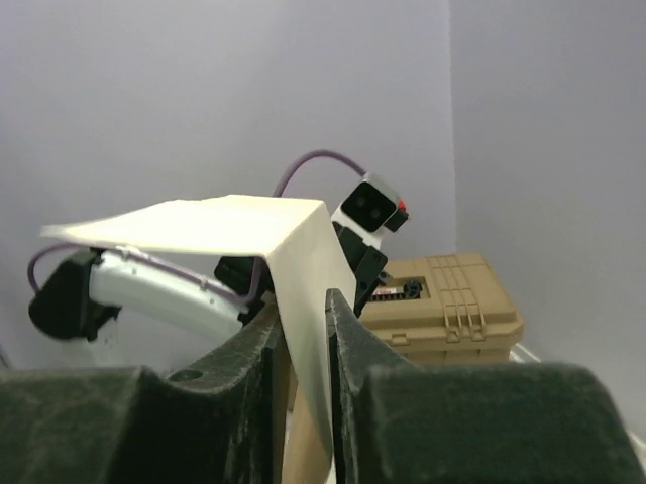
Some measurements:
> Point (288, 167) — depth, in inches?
The camera is 33.1 in from point (288, 167).
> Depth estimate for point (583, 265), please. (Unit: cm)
Point (583, 265) sits about 65.3 cm away.
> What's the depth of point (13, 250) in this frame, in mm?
Its depth is about 745 mm.
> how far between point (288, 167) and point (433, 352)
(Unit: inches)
18.4 in
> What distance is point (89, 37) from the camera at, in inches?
26.3 in.
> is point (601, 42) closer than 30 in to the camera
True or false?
true
